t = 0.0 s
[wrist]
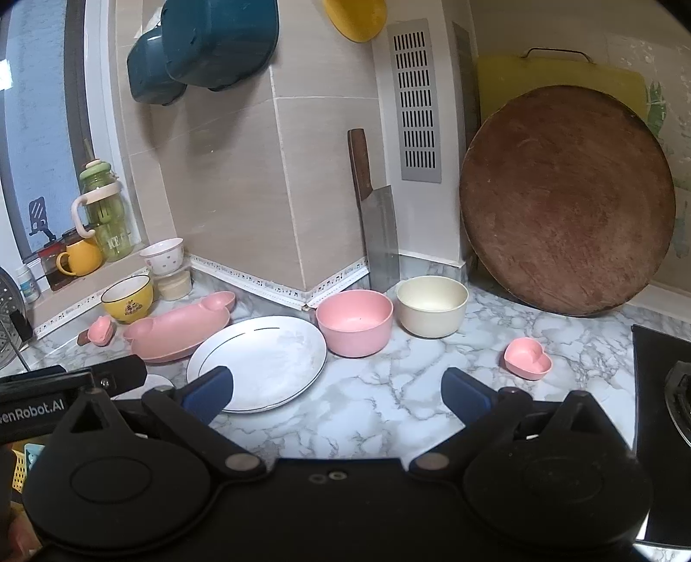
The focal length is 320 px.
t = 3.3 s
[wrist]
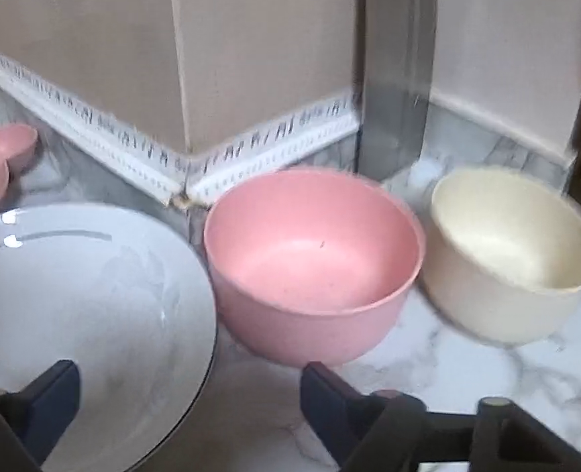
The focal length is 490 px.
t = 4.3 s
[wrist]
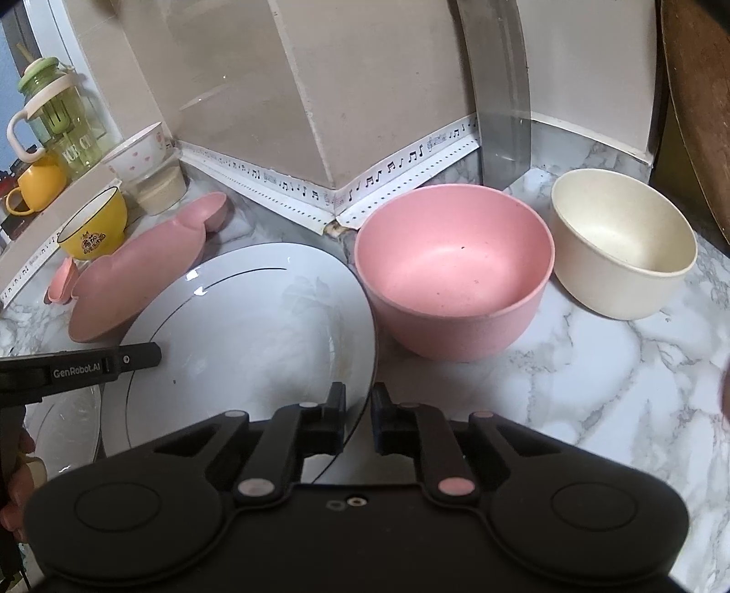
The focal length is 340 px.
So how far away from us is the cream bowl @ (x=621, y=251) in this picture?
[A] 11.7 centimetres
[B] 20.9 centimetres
[B]
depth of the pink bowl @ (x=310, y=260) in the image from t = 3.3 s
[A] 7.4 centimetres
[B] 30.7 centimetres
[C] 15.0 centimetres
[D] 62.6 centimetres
[B]
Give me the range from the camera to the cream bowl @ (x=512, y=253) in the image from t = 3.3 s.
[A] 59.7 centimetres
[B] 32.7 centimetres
[B]
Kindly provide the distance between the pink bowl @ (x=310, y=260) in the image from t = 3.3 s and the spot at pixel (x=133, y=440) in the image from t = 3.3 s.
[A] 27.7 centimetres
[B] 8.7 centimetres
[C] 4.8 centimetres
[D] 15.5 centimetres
[D]
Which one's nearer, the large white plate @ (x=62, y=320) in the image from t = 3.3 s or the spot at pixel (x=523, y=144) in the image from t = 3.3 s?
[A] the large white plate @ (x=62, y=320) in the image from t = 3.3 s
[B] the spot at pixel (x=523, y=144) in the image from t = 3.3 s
[A]
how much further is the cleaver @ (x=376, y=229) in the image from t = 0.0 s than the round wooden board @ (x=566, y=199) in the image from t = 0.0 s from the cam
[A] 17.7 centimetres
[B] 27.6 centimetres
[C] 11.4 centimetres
[A]
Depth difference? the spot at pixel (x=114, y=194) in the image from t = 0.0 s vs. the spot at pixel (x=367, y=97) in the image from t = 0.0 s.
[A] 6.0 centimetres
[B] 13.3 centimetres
[B]
